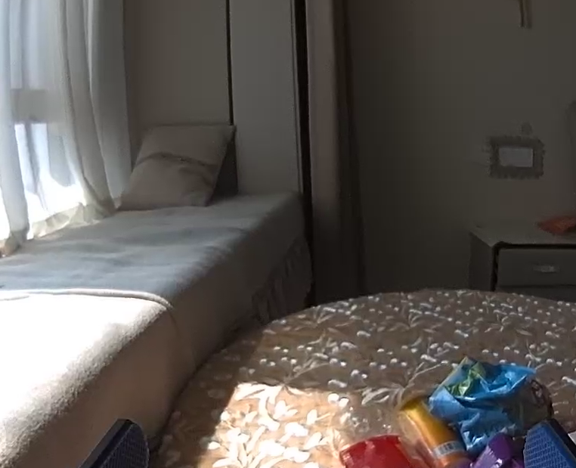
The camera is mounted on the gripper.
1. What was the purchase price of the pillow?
The photo cannot tell.
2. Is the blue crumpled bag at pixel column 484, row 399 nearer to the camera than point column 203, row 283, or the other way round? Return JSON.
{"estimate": "blue crumpled bag at pixel column 484, row 399"}
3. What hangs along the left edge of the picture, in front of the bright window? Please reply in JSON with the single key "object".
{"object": "sheer white curtain"}
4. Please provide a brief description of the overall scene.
The photo shows a dim room partly lit by sunlight coming through sheer curtains on the left. A long cushioned surface with a pillow runs beneath the window, and a patterned cloth with several colourful items on it fills the foreground. A pale cabinet stands against the wall on the right.
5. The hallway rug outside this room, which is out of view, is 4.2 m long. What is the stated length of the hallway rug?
4.2 m
